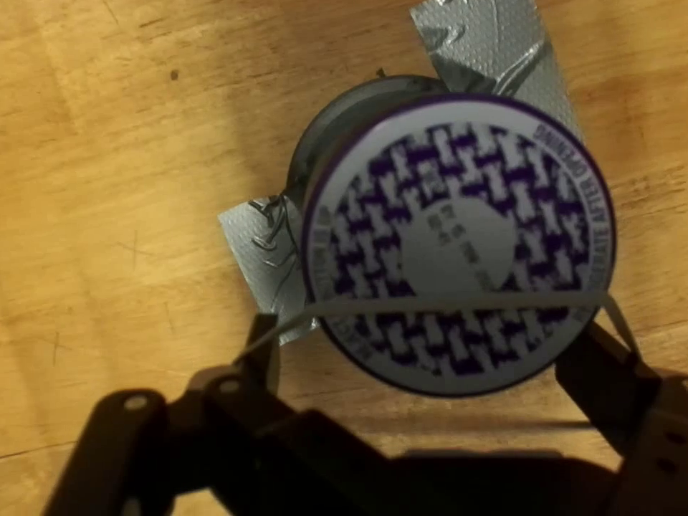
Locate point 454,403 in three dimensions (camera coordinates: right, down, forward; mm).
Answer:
(54, 72, 263)

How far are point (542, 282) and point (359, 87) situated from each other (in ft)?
0.471

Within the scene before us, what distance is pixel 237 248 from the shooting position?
248mm

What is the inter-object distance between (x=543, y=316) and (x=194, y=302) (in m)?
0.182

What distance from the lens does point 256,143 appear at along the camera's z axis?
23.7cm

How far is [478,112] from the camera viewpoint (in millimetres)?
108

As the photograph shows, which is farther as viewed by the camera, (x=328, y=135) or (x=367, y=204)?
(x=328, y=135)

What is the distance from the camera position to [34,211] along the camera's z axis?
0.246 m

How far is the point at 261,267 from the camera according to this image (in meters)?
0.249

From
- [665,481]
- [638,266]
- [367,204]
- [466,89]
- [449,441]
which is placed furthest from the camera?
[449,441]

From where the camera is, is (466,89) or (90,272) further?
(90,272)

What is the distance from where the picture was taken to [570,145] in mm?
108

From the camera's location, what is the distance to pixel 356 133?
0.363 ft

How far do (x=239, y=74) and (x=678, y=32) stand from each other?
7.28 inches

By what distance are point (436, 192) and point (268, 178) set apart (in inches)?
5.59

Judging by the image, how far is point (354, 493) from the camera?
0.077 meters

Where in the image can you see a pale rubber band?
(454, 302)

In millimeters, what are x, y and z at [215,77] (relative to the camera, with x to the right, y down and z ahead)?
(-57, -80, 231)
